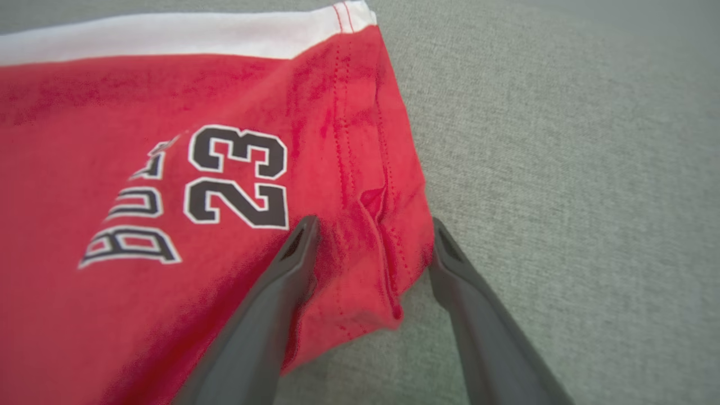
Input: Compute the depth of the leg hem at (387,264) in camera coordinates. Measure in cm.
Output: about 8.6 cm
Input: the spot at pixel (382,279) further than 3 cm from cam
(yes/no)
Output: yes
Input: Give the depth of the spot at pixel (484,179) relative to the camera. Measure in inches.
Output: about 4.5 in
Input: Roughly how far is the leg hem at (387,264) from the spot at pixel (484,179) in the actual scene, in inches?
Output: about 2.3 in
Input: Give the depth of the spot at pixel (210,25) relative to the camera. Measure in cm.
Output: about 12.9 cm
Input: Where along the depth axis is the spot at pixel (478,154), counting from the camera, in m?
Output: about 0.119 m
